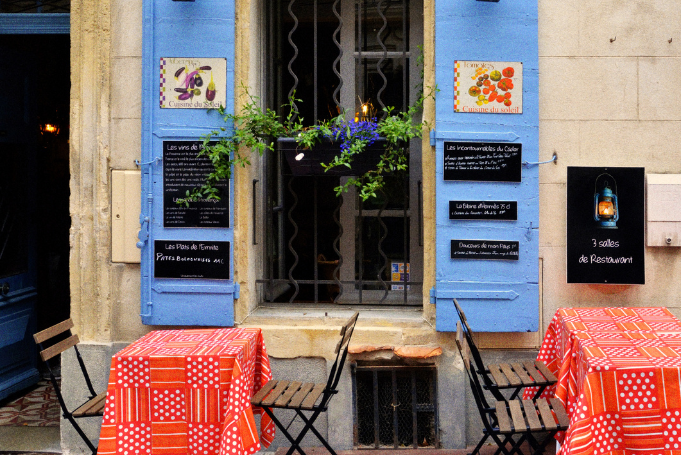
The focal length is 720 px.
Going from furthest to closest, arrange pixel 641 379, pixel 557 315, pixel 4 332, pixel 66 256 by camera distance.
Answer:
pixel 66 256 > pixel 4 332 > pixel 557 315 > pixel 641 379

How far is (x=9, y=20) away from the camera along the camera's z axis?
557 centimetres

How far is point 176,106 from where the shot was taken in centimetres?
511

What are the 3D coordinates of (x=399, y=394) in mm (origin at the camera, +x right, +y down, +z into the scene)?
(424, 1194, 5106)

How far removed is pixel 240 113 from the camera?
514cm

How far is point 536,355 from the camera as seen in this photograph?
4.91 m

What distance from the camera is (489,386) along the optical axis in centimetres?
407

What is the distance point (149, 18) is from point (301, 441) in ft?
10.3

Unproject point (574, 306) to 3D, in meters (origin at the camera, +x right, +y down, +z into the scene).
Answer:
(1.65, 0.56, 4.96)

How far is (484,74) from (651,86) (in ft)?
3.86

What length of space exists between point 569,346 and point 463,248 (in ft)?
3.57

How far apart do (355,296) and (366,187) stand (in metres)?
0.97

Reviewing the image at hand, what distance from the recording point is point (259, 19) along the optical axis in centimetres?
542

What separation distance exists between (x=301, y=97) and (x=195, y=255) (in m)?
1.50

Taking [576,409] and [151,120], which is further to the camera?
[151,120]

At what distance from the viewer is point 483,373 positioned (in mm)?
4093

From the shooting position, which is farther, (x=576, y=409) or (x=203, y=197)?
(x=203, y=197)

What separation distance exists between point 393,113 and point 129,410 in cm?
277

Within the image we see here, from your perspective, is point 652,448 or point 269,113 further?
point 269,113

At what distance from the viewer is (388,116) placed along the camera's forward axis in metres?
5.22

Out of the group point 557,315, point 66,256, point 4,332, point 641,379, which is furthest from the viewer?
point 66,256

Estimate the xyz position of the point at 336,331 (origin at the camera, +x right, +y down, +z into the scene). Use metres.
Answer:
(-0.02, 0.73, 5.03)

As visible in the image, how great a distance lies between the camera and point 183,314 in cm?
515
